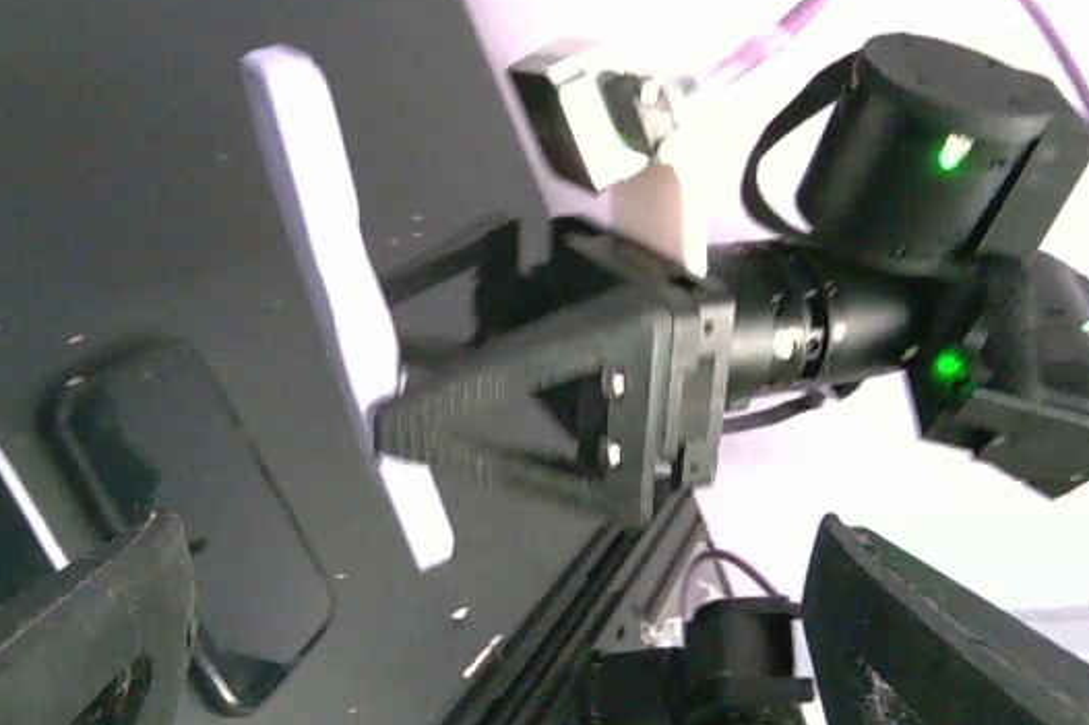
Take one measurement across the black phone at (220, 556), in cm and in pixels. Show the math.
Real size ~ 15.4 cm
Edges: (107, 366), (289, 671)
Size in the image = sqrt((289 - 107)**2 + (671 - 366)**2) = 355 px
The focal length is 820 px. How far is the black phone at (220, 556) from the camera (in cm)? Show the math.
Depth = focal length * real size / size in the image = 820 * 15.4 / 355 = 35.6 cm
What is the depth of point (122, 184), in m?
0.369
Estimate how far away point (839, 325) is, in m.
0.269
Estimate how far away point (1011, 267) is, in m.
0.261
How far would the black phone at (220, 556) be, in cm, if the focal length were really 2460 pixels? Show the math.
Depth = focal length * real size / size in the image = 2460 * 15.4 / 355 = 106.7 cm
